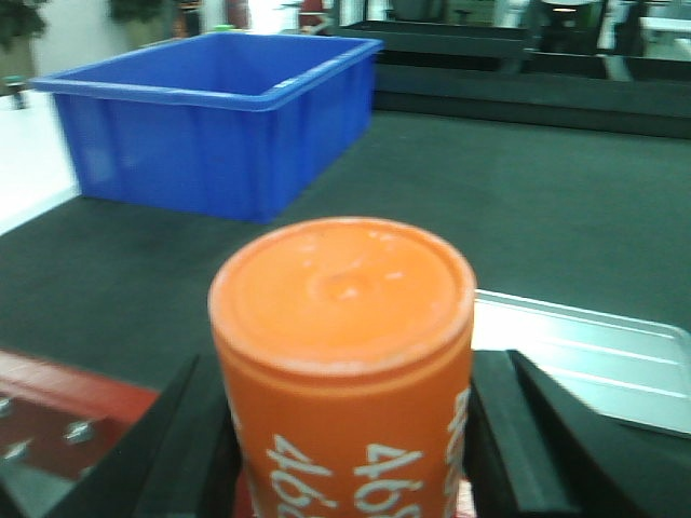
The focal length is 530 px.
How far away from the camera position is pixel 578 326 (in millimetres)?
518

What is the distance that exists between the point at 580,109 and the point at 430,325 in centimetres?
106.7

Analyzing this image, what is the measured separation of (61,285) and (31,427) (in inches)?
9.20

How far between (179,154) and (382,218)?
0.891 feet

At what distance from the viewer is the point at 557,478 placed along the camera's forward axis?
77 millimetres

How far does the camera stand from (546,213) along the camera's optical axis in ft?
2.404

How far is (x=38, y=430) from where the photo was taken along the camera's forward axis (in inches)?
15.32

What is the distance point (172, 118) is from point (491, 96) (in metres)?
0.664

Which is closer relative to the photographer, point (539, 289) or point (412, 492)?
point (412, 492)

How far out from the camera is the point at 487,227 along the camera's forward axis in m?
0.701

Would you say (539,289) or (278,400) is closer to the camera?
(278,400)

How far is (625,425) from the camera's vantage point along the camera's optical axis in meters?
0.400

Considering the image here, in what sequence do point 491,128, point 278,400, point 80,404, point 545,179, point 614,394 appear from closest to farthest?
point 278,400 < point 80,404 < point 614,394 < point 545,179 < point 491,128

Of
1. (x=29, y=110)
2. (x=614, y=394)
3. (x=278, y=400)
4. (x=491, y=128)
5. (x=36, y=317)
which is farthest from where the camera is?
(x=29, y=110)

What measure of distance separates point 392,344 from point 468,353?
0.014 meters

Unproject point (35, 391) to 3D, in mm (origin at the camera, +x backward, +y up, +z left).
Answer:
(-361, -101, 208)

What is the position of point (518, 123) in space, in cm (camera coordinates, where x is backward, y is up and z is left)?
(-106.9, 23.2, -34.3)

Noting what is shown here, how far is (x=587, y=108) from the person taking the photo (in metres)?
1.014

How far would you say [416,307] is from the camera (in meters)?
0.082

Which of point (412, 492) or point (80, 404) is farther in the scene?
point (80, 404)

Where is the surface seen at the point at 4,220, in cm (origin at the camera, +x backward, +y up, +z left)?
(-72.4, 2.6, 45.8)

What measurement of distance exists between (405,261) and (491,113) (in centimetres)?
105.4

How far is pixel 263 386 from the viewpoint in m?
0.075
